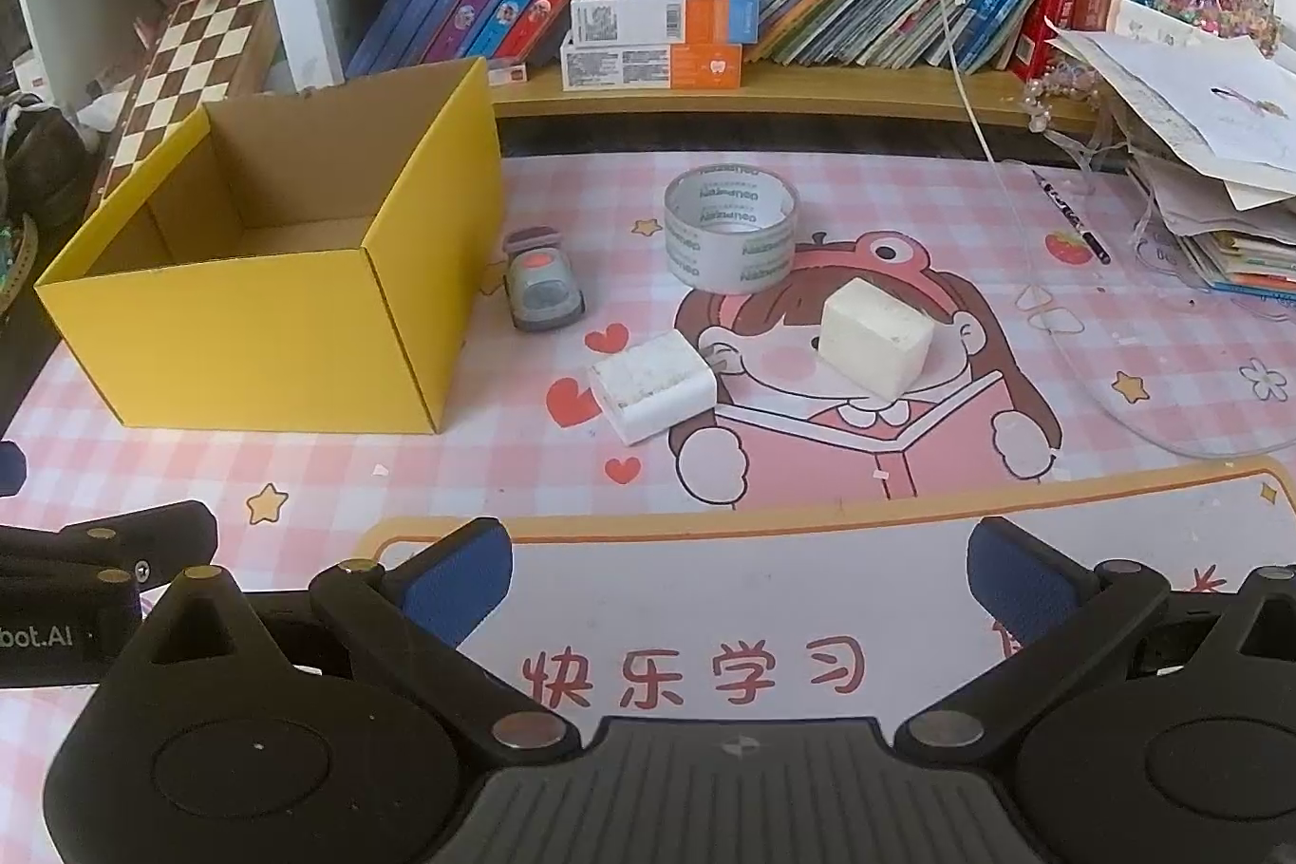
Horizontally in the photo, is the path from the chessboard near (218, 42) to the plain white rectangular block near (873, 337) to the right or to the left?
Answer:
right
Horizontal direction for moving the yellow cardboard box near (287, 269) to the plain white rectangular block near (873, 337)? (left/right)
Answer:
right
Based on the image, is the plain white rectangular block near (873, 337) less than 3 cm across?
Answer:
no
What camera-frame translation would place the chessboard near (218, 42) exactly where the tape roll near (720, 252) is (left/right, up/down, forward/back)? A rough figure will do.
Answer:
right by 44 cm / down by 21 cm / back by 4 cm
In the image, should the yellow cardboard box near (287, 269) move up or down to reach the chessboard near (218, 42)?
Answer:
up
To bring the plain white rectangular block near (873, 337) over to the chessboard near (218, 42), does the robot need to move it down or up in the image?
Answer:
up
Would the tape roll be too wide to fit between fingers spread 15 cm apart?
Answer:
no
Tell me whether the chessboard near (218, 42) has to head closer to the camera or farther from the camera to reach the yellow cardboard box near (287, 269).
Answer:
closer
